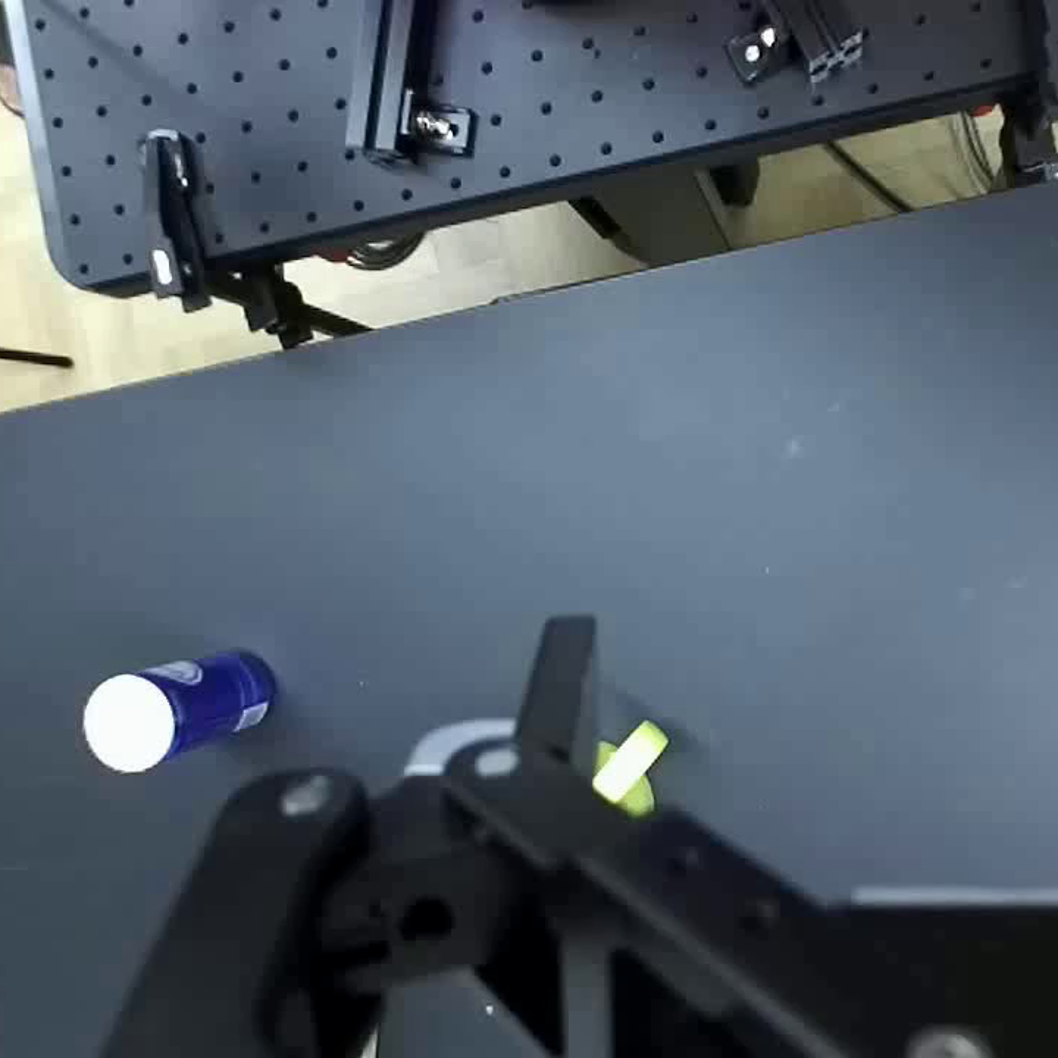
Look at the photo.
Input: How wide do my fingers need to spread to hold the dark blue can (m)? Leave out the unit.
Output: 0.049
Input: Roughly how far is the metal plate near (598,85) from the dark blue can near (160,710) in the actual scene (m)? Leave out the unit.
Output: 0.420
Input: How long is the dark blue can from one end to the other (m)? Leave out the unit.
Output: 0.110
